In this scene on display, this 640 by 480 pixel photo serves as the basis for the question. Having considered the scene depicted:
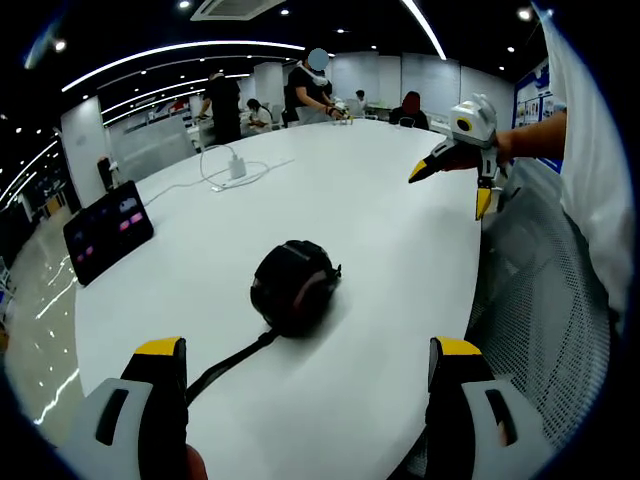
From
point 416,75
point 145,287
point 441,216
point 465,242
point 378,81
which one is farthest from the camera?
point 378,81

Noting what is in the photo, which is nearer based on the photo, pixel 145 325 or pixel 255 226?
pixel 145 325

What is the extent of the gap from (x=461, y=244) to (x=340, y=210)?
0.800 ft

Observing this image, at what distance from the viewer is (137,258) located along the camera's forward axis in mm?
316

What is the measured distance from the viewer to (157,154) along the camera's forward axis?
83.5 cm

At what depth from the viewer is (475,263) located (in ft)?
0.900

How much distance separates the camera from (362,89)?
196.36 inches

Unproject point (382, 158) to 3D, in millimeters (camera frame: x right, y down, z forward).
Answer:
(249, -306, 699)

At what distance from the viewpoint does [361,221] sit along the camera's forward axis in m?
0.378

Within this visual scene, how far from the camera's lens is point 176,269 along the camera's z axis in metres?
0.294

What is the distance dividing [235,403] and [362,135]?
4.077 ft

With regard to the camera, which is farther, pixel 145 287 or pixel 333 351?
pixel 145 287

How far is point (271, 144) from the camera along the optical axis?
0.924 m

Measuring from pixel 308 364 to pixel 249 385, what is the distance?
0.210 feet

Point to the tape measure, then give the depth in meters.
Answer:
(292,286), 0.170 meters

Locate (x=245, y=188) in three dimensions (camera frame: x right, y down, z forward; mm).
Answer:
(-178, -141, 518)

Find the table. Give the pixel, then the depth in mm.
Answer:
[312, 165], 633 mm

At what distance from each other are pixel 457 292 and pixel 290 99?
1754mm

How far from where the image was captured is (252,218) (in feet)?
1.315
